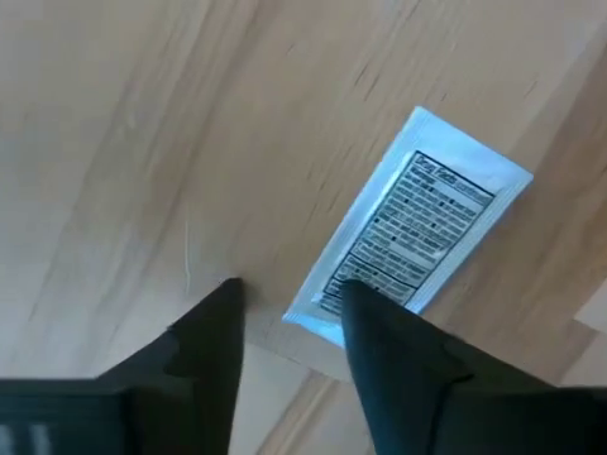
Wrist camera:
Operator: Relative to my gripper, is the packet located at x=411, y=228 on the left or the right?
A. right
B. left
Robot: A
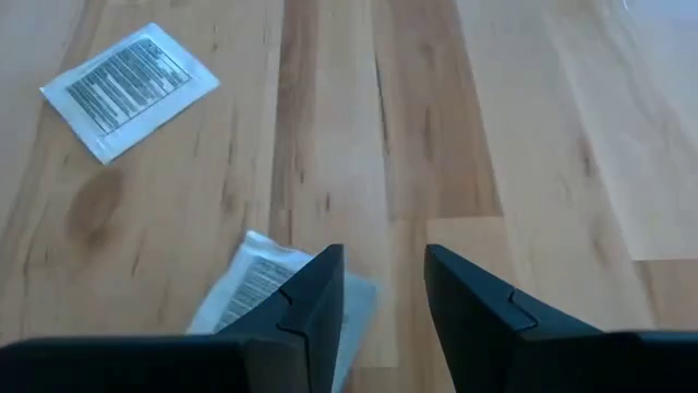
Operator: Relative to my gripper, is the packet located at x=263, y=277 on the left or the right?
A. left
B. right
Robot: A
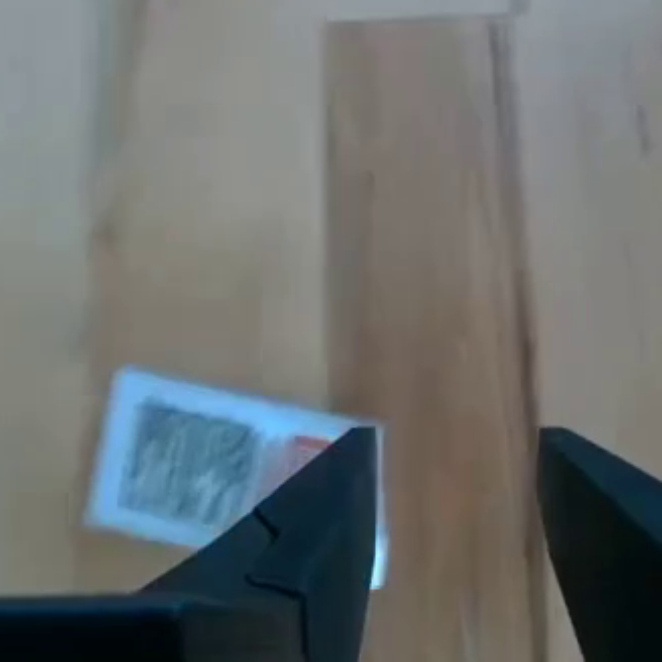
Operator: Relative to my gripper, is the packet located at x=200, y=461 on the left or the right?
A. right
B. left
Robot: B
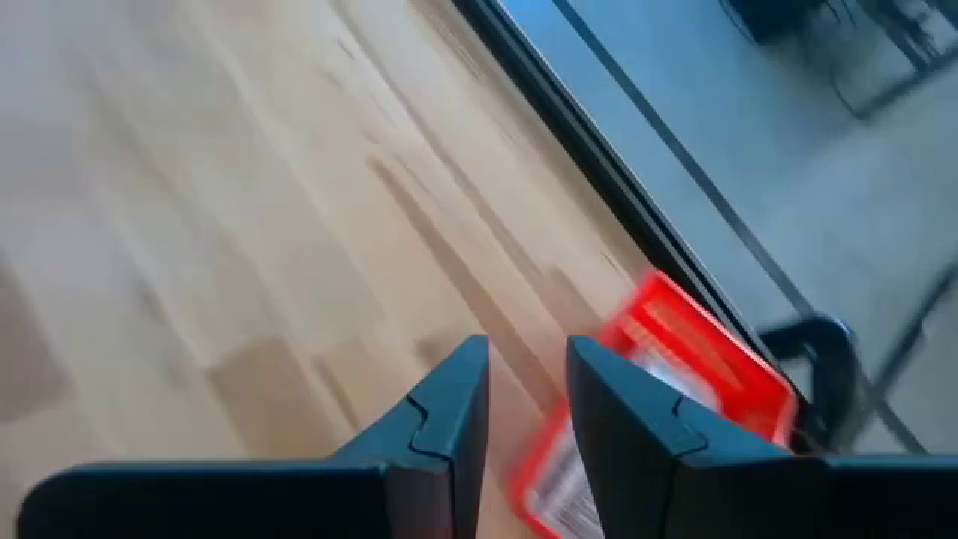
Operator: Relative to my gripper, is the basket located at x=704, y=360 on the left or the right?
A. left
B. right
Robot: B
